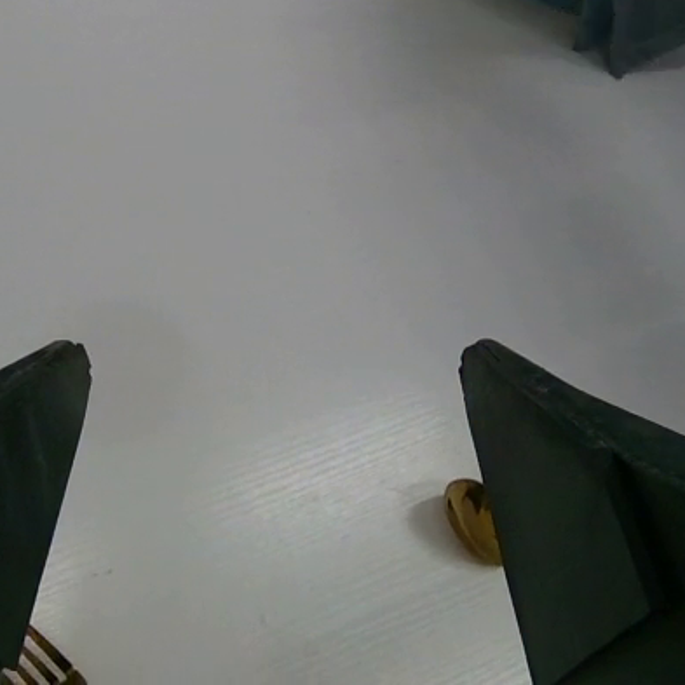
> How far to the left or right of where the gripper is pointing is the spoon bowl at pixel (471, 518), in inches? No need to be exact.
right 4 inches
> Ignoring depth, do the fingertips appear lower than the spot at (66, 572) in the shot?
no
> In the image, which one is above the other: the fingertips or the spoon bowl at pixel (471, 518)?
the fingertips
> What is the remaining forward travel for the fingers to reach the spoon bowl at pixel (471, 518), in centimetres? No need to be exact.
5 centimetres
